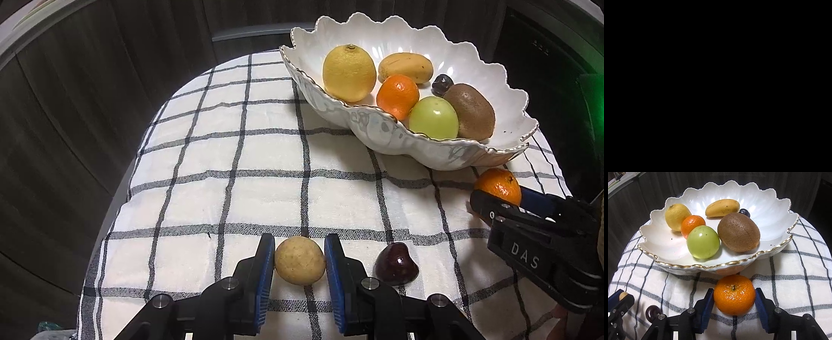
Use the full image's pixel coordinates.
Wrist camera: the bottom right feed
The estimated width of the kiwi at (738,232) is 5.3cm.
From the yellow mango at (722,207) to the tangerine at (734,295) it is 17.6cm.
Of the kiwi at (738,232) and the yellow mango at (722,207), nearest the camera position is the kiwi.
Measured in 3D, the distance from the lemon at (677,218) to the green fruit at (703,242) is 8.8cm.
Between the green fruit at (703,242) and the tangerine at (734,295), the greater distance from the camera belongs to the green fruit.
